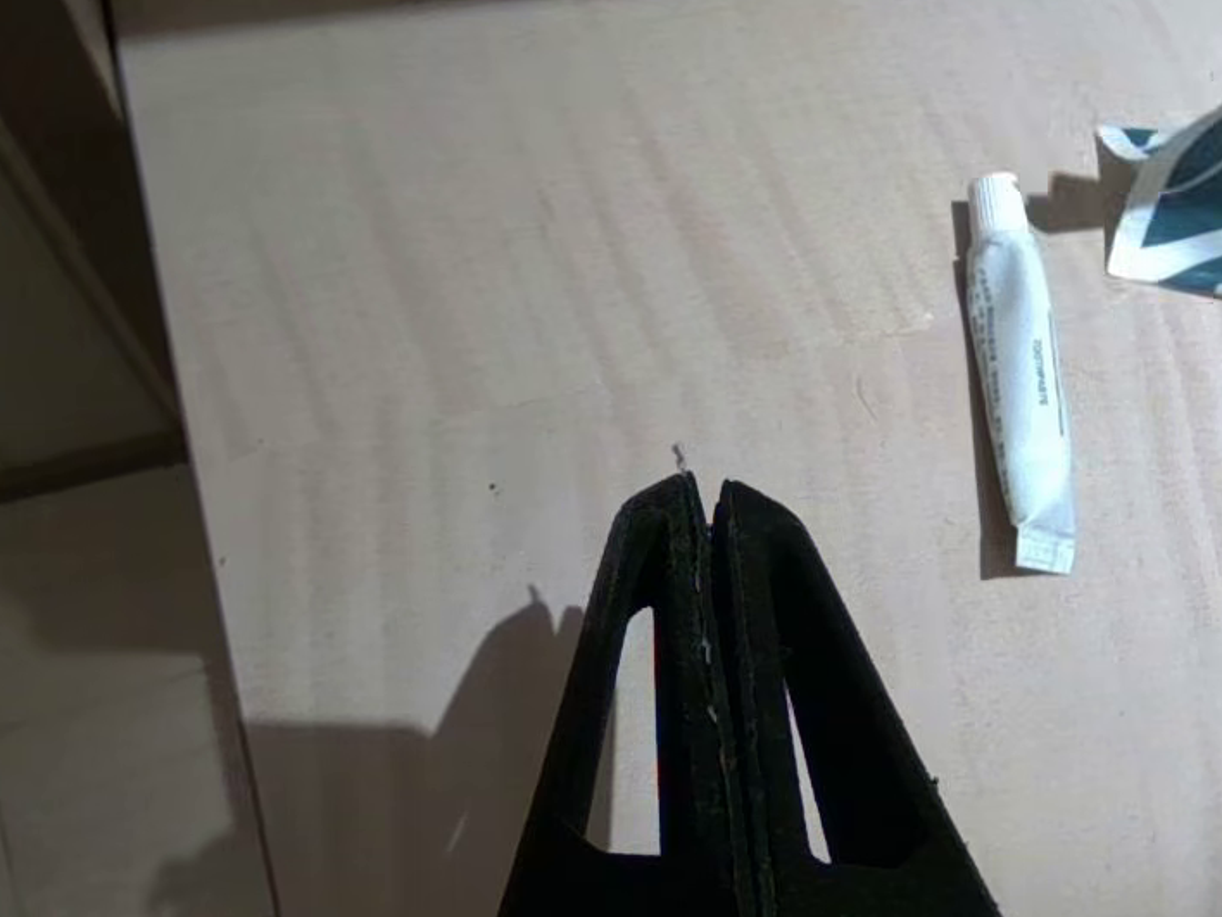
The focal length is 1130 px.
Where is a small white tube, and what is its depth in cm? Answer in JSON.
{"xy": [1019, 382], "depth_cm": 20.1}
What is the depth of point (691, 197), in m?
0.206
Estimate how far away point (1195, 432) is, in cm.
21.3
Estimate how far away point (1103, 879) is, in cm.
19.3
